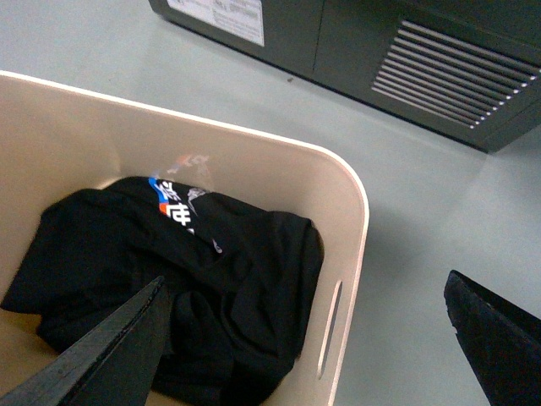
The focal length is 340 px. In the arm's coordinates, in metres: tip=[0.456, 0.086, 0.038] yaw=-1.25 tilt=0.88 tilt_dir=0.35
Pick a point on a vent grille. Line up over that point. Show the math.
Vent grille: pixel (455, 79)
Where the gripper would land: (285, 317)
Gap right in the image ≈ 0.199 m
Gap up in the image ≈ 0.265 m
Image right, in the arm's axes = (cos(yaw), sin(yaw)) = (cos(-1.25), sin(-1.25)) = (0.315, -0.949)
Image up, in the arm's axes = (-sin(yaw), cos(yaw)) = (0.949, 0.315)
Move = gap right * image right + gap up * image up = 0.199 * (0.315, -0.949) + 0.265 * (0.949, 0.315) = (0.314, -0.105) m
Goal = tip + move = (0.456, 0.086) + (0.314, -0.105) = (0.770, -0.019) m
Length of the move = sqrt(0.314^2 + (-0.105)^2) = 0.331 m
Lined up before moving (within 0.02 m)? 0.331 >= 0.02, so no
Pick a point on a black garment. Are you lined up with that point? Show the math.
Black garment: pixel (239, 264)
Where the gripper would land: (285, 317)
Gap right in the image ≈ -0.050 m
Gap up in the image ≈ 0.056 m
Image right, in the arm's axes = (cos(yaw), sin(yaw)) = (cos(-1.25), sin(-1.25)) = (0.315, -0.949)
Image up, in the arm's axes = (-sin(yaw), cos(yaw)) = (0.949, 0.315)
Move = gap right * image right + gap up * image up = -0.050 * (0.315, -0.949) + 0.056 * (0.949, 0.315) = (0.037, 0.065) m
Goal = tip + move = (0.456, 0.086) + (0.037, 0.065) = (0.493, 0.151) m
Length of the move = sqrt(0.037^2 + 0.065^2) = 0.075 m
Lined up (within 0.02 m)? 0.075 >= 0.02, so no
